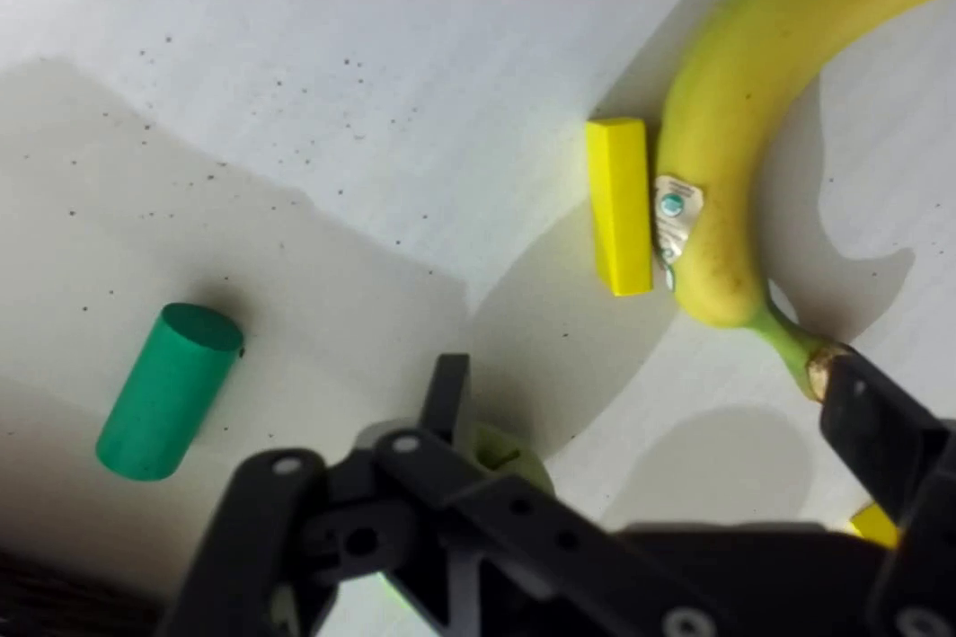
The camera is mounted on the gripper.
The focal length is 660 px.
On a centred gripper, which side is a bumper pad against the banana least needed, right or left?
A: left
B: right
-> A
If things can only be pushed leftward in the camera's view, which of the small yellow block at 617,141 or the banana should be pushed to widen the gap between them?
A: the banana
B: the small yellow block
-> B
